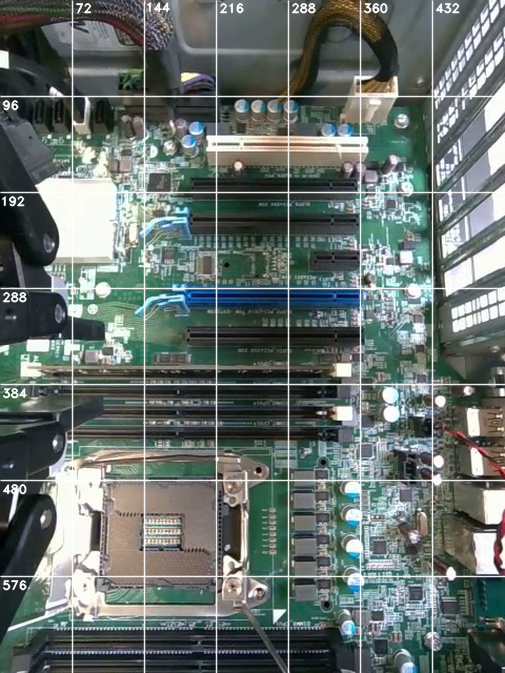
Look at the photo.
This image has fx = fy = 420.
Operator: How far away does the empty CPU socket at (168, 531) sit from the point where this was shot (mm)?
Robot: 201 millimeters
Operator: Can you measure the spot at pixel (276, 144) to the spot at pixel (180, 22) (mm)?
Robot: 71 millimeters
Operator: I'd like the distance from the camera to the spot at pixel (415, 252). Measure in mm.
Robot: 226 millimeters
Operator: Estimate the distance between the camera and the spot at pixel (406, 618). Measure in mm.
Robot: 197 millimeters
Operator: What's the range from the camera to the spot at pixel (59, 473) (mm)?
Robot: 200 millimeters
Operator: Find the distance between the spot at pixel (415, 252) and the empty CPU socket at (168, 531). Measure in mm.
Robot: 194 millimeters
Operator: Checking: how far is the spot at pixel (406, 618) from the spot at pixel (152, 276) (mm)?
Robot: 213 millimeters
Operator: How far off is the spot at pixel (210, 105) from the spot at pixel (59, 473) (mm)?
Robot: 206 millimeters
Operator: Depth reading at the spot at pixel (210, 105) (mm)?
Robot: 223 millimeters
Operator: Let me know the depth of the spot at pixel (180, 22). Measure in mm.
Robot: 195 millimeters
